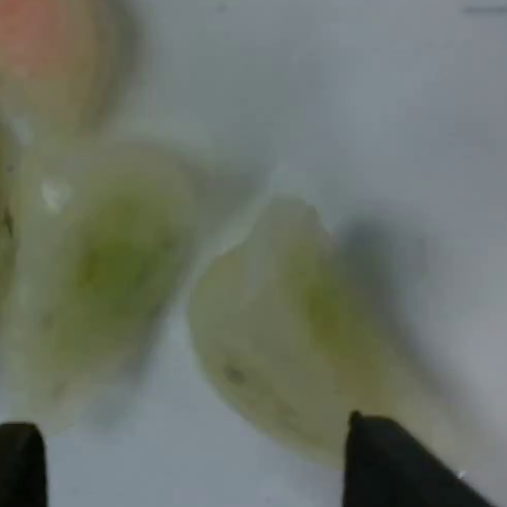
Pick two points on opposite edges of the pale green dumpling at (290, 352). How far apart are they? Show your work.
True size ≈ 3.0 cm
Edges: (221, 396), (366, 306)
Size in the image = √((366 − 221)² + (396 − 306)²) = 171 px
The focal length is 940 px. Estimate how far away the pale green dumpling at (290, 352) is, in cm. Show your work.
Distance from the camera = focal length × true size ÷ size in the image = 940 × 3.0 ÷ 171 = 16.5 cm
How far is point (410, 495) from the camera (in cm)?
9.3
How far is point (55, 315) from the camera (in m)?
0.168
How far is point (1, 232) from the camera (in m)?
0.164
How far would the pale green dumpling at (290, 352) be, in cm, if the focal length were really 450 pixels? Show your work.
Distance from the camera = focal length × true size ÷ size in the image = 450 × 3.0 ÷ 171 = 7.9 cm
